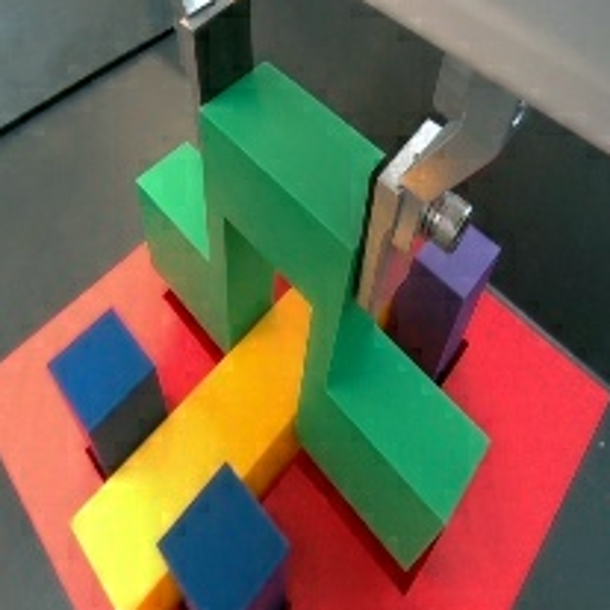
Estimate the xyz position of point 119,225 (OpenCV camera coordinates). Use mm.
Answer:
(-144, -46, 346)

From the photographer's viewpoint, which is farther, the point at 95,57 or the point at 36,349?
the point at 95,57

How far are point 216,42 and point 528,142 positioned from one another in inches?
8.58

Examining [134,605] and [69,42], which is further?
[69,42]

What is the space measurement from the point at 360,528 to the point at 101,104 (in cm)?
36.3

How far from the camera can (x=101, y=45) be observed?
1.415ft

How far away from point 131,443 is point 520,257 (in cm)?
26.1

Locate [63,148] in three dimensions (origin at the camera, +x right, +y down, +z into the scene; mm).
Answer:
(-210, -102, 384)

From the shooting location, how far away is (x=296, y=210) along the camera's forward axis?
135 millimetres

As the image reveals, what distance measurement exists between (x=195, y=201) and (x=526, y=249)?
0.727 ft

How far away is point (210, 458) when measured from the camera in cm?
18.3

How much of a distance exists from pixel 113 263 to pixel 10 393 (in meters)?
0.124

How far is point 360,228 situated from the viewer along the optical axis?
0.128m

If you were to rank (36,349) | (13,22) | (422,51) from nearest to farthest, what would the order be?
(36,349) < (422,51) < (13,22)

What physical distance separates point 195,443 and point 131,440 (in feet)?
0.086

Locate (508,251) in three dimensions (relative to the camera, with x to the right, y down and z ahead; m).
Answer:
(0.138, -0.027, 0.322)

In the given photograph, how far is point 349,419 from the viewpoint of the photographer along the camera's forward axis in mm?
167

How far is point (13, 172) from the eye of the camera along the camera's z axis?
0.367 m

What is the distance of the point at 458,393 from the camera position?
0.236 m

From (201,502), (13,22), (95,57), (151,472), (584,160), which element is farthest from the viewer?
(95,57)

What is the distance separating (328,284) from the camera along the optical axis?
0.139 metres

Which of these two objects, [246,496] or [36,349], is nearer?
[246,496]

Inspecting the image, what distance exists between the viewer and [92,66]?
1.400 ft
